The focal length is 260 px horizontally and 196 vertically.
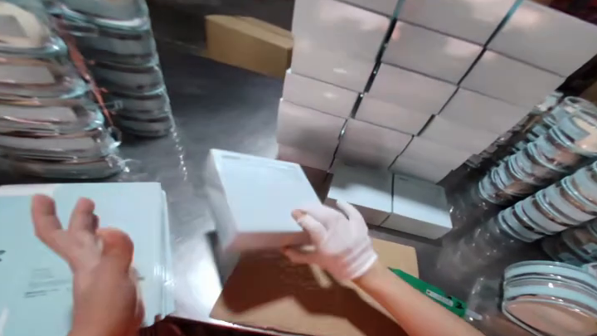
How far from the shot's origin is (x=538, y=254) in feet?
1.893

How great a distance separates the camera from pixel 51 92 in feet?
1.462

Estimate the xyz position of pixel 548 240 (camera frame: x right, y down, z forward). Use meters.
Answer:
(0.650, 0.239, 0.571)

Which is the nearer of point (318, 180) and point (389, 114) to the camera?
point (389, 114)

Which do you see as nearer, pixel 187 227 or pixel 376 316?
pixel 376 316

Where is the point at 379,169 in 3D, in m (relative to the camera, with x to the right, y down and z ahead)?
(0.198, 0.007, 0.640)

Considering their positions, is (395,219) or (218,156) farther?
(395,219)

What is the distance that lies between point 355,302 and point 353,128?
447 millimetres

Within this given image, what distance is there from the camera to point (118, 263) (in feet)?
0.675

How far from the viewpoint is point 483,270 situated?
0.654 meters

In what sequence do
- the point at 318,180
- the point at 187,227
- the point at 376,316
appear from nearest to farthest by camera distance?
the point at 376,316
the point at 187,227
the point at 318,180

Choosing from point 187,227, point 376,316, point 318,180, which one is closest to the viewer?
point 376,316

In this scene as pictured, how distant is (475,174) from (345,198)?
2.113 feet

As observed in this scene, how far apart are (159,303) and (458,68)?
62.0cm

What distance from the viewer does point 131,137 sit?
74.6cm

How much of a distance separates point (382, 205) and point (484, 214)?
0.452 meters

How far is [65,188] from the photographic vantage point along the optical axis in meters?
0.461

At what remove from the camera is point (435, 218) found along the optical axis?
503 millimetres

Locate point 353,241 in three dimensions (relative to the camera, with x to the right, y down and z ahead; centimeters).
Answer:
(6.9, 12.0, 30.8)

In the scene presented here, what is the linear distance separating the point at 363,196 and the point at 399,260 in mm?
188

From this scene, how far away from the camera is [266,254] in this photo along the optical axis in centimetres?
44.1

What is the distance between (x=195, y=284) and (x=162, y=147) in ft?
1.625

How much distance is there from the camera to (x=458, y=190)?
0.877m
